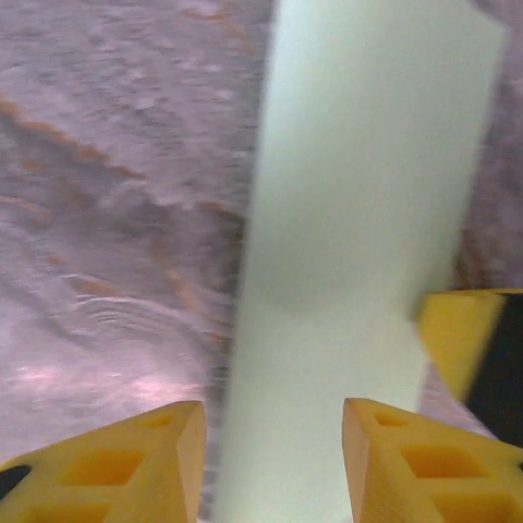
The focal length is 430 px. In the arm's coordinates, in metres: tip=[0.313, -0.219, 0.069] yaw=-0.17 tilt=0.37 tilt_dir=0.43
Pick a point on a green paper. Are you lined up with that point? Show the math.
Green paper: pixel (380, 84)
Where the gripper would land: (222, 330)
Offset right in the picture: about 0.053 m
Offset up in the picture: about 0.079 m
Picture right, in the arm's axes = (cos(yaw), sin(yaw)) = (cos(-0.17), sin(-0.17)) = (0.986, -0.169)
Picture up, in the arm's axes = (-sin(yaw), cos(yaw)) = (0.169, 0.986)
Move = offset right * picture right + offset up * picture up = 0.053 * (0.986, -0.169) + 0.079 * (0.169, 0.986) = (0.066, 0.069) m
Goal = tip + move = (0.313, -0.219) + (0.066, 0.069) = (0.379, -0.150) m
Length of the move = sqrt(0.066^2 + 0.069^2) = 0.095 m
Lined up (within 0.02 m)? 0.095 >= 0.02, so no
